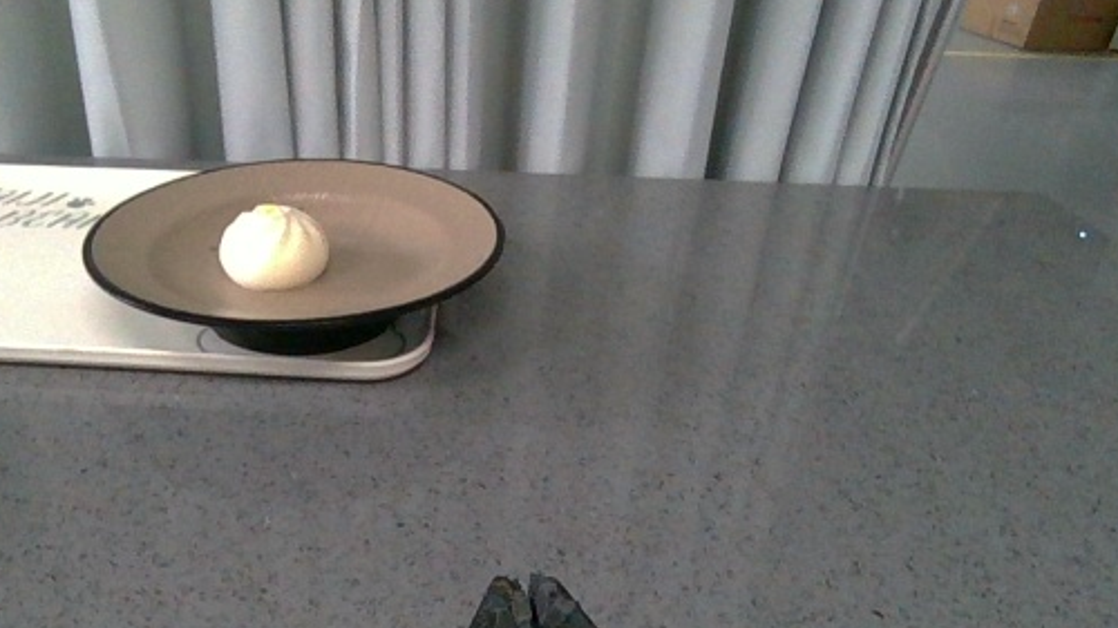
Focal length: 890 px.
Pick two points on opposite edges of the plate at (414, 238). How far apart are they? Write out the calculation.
True size ≈ 21.4 cm
Edges: (83, 255), (497, 255)
Size in pixels = 497 - 83 = 414 px
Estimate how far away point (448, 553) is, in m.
0.350
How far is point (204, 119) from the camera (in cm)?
75.6
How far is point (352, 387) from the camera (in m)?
0.450
